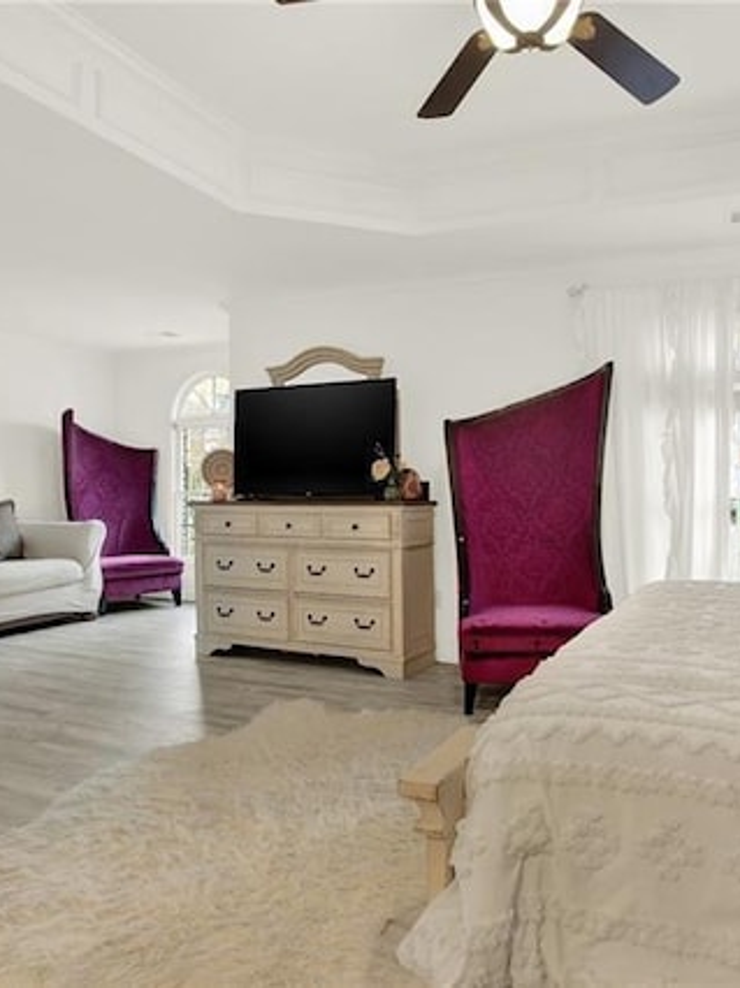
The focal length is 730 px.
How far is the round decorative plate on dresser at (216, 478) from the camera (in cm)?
498.0
